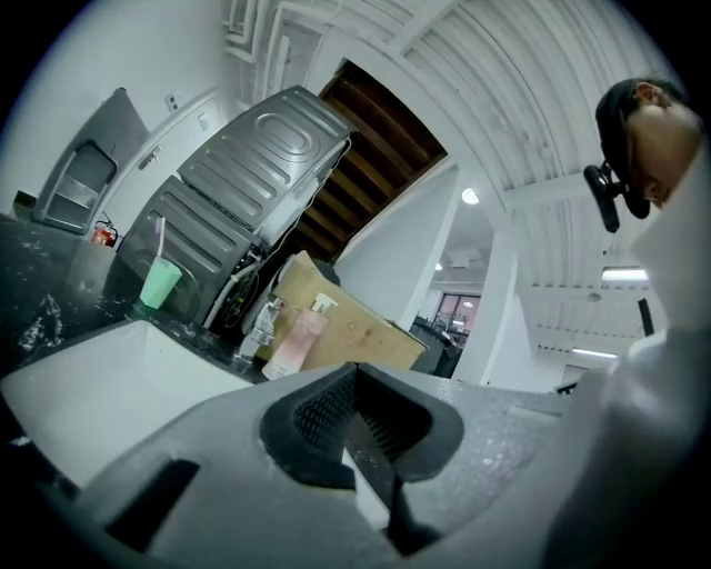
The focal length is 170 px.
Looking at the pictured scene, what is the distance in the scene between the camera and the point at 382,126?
1253 mm

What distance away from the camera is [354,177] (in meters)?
1.69

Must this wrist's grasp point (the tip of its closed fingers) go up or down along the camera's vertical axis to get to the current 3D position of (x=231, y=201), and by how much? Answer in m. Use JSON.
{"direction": "up", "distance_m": 0.363}

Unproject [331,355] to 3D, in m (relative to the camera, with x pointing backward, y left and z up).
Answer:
(-0.467, 0.074, -0.224)

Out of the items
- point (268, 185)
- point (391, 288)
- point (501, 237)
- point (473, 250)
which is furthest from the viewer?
point (473, 250)

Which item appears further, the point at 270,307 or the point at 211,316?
the point at 211,316

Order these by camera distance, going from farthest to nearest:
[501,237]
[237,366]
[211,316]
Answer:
1. [501,237]
2. [211,316]
3. [237,366]

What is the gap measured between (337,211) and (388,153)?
2.833ft

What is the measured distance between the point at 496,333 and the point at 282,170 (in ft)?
5.83

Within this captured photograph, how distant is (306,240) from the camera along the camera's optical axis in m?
2.32

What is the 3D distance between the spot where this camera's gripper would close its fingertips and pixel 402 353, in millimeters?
536

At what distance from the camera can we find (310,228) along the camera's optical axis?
7.183ft

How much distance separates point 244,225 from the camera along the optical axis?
579mm

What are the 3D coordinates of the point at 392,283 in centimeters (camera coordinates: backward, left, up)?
(-112.3, -24.5, -3.2)

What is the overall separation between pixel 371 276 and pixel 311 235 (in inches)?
47.96

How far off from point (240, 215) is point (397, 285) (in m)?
0.94

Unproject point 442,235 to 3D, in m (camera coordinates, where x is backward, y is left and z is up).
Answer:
(-1.054, -0.588, 0.303)

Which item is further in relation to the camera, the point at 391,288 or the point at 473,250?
the point at 473,250

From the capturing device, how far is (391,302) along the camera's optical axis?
1.02 meters

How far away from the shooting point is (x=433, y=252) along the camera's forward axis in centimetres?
100.1

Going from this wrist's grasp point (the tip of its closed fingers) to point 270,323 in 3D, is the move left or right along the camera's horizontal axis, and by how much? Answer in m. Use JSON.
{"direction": "left", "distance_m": 0.199}

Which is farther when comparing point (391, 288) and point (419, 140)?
point (419, 140)

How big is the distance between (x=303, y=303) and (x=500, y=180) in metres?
2.10

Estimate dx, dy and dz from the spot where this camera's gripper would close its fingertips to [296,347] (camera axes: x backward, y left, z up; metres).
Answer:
(-0.242, 0.145, -0.101)

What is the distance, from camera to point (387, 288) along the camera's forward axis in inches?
45.07

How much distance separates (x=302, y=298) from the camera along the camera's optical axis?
40.8cm

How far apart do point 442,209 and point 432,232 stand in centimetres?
25.4
